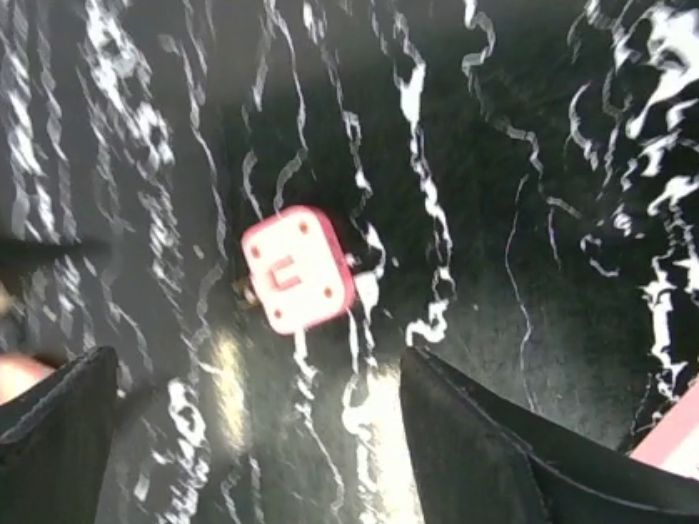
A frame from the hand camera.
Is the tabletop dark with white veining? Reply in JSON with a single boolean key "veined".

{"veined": true}

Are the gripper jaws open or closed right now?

The jaws are open, with a wide gap between them.

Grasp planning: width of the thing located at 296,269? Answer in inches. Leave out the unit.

2.4

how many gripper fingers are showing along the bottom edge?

Two

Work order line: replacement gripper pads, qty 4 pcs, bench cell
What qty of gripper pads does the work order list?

4 pcs

